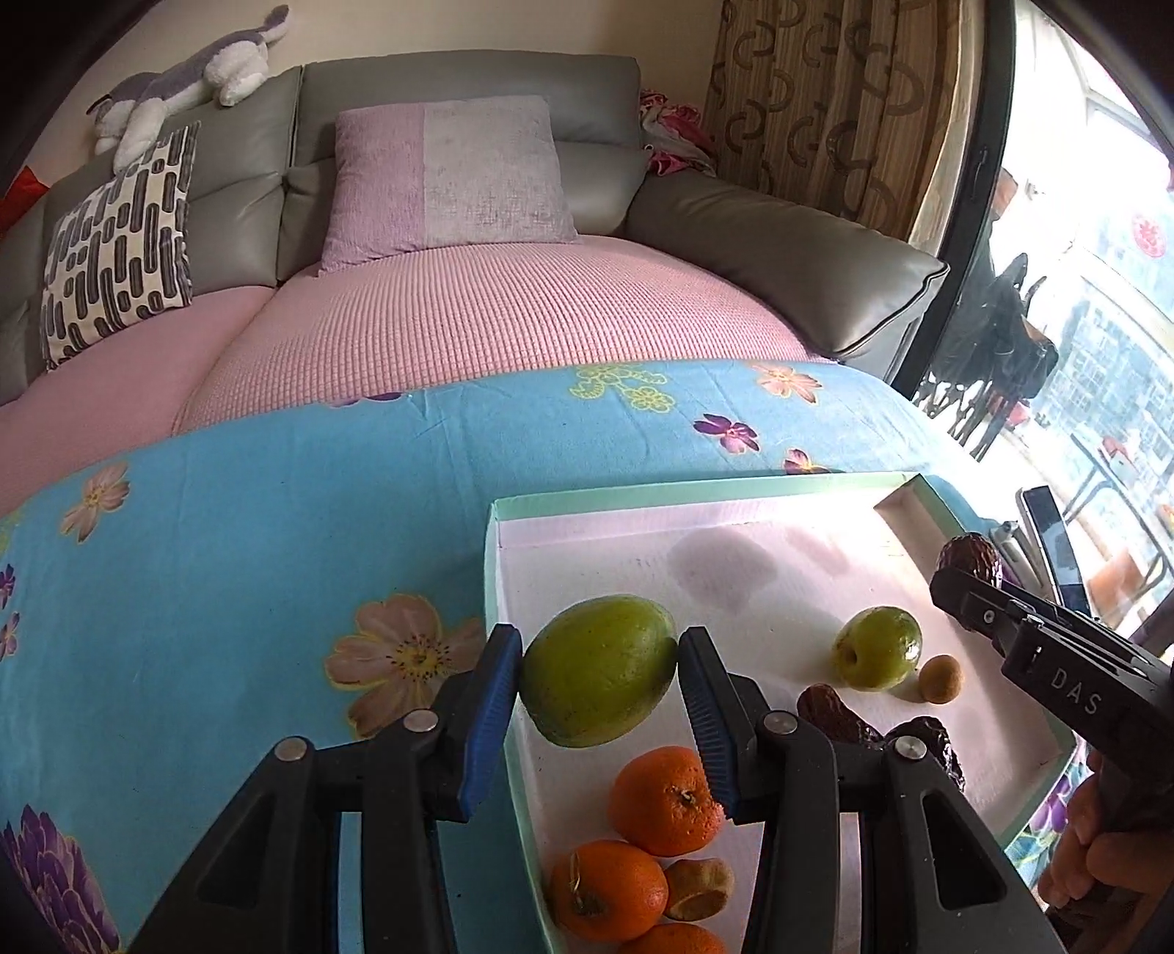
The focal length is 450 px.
Query: If every pixel's x is replaced by image width minus x, does the small tan fruit at column 939, row 680 then sit to the left or right of the stain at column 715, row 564?
Options: left | right
Result: left
Query: If you cut the photo vertically between the small tan fruit at column 939, row 680 and the stain, would the stain be on the right-hand piece?
Options: yes | no
Result: no
Query: Suppose both were swapped for identical balls at the same spots. Which ball would appear larger, the green fruit at column 601, row 664 or the small tan fruit at column 939, row 680?
Options: the green fruit | the small tan fruit
Result: the green fruit
